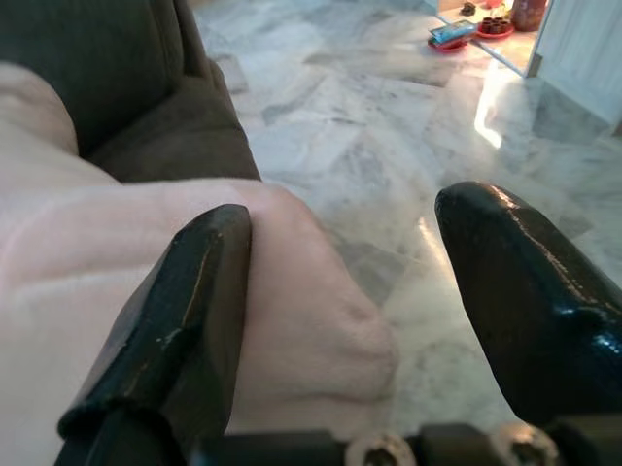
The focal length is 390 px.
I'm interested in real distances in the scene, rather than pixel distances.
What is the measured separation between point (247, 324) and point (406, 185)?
108.5cm

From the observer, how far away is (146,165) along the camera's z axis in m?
0.401

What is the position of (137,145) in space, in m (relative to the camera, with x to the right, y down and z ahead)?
(-0.191, -0.089, 0.431)

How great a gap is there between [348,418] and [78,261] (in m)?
0.074

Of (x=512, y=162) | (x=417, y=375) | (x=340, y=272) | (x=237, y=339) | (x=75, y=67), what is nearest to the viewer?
(x=237, y=339)

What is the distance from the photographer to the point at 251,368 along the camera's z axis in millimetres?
87

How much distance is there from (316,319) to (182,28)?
0.513 m

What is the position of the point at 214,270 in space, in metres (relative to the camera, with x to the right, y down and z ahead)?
(-0.016, 0.008, 0.066)

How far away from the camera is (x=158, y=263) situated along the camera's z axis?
71 mm

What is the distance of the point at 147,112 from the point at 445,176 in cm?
88.8

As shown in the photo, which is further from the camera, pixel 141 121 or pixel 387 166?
pixel 387 166

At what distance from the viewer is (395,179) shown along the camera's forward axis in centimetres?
114.7

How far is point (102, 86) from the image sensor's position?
42.3 centimetres

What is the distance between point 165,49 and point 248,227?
17.38 inches

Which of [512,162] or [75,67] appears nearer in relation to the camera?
[75,67]

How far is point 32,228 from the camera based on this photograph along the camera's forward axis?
0.332 feet

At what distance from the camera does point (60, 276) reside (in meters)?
0.093

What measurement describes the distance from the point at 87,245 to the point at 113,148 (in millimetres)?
394

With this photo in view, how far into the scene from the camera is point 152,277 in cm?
6.7

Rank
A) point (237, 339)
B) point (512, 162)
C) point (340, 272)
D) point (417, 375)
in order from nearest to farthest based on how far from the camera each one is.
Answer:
point (237, 339), point (340, 272), point (417, 375), point (512, 162)

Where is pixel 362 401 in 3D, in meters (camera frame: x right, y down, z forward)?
(0.012, 0.040, 0.088)

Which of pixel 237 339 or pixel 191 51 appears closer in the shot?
pixel 237 339

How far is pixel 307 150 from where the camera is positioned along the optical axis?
1271 mm
